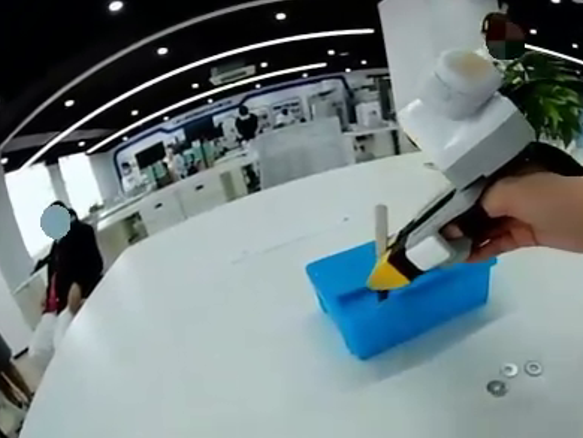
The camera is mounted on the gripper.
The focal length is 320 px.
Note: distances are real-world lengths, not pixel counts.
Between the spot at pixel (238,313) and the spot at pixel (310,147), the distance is 56.8 inches.
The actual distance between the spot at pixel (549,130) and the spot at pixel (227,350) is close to 29.9 inches.
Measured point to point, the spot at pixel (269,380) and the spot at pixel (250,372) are 1.1 inches apart.
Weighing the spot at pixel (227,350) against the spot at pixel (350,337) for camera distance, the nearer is the spot at pixel (350,337).
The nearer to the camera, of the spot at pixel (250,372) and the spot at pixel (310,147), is the spot at pixel (250,372).
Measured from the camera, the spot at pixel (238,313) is 15.8 inches away.
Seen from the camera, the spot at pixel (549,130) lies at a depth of 20.6 inches.
